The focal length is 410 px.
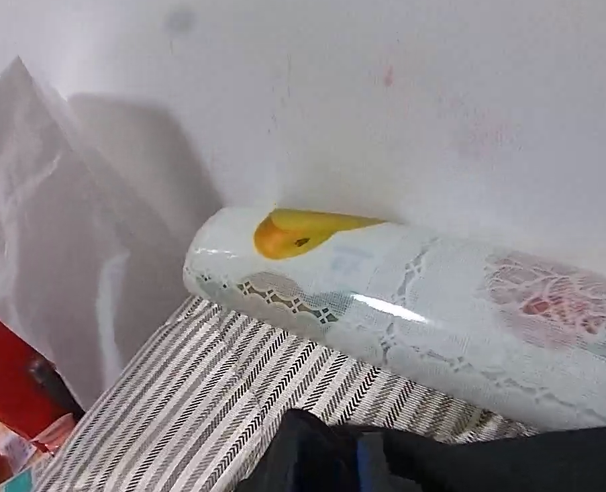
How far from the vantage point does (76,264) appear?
0.246m

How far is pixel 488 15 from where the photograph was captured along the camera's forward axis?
11.3 cm

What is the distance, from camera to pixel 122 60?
0.718 ft

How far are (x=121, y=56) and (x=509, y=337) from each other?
0.248 m

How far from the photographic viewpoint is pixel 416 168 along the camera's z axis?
0.167 meters

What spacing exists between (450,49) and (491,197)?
0.198 feet

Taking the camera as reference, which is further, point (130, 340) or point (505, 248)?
point (130, 340)

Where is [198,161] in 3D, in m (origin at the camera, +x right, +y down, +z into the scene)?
(-0.063, -0.053, 0.246)

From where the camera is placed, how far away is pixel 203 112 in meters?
0.217

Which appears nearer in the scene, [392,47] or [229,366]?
[392,47]

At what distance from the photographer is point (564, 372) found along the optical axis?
101mm

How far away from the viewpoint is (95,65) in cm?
23.4

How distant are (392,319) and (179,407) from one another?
0.100 metres

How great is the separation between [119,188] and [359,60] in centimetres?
16.6

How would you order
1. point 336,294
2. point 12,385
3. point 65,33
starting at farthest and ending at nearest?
point 12,385 > point 65,33 > point 336,294

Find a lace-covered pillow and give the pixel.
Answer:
(487,326)

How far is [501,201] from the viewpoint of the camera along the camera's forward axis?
15.1 centimetres

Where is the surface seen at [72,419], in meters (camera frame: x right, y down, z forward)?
(-0.246, 0.166, 0.359)
